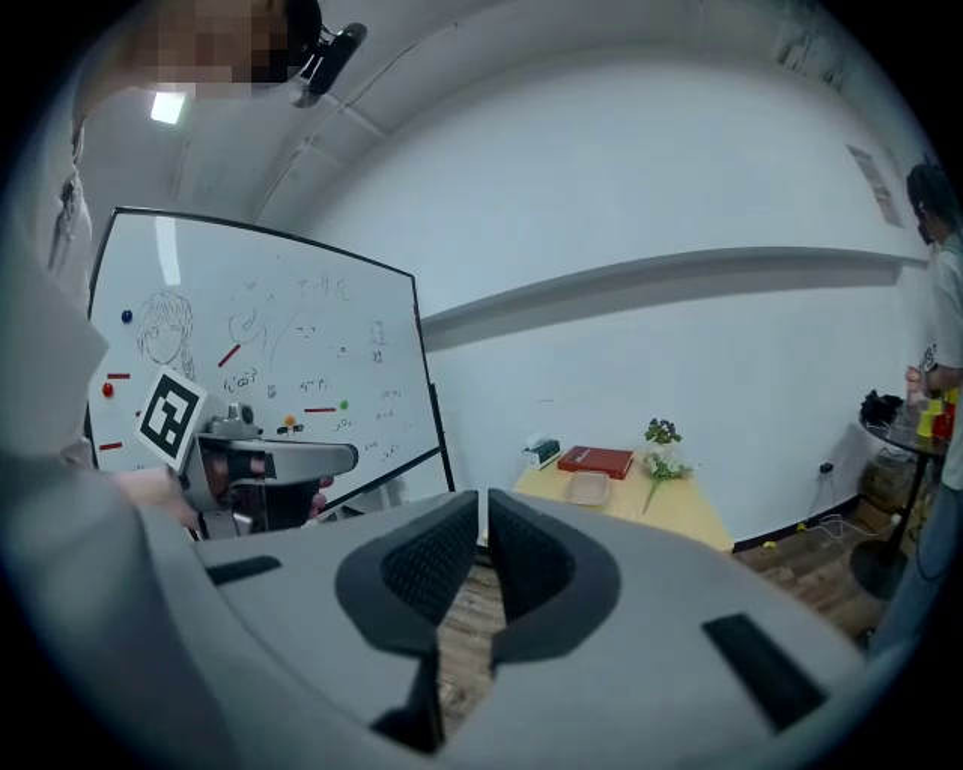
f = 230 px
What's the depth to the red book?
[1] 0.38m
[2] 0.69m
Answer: [2] 0.69m
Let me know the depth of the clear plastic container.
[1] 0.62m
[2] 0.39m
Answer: [1] 0.62m
